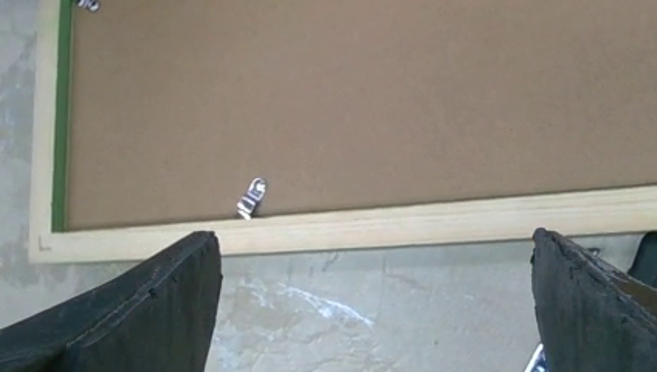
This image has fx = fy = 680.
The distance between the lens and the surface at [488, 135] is 0.266 metres.
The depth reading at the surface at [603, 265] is 0.115 metres.
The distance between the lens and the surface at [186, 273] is 0.125 metres.
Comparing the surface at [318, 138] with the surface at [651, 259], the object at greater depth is the surface at [318, 138].
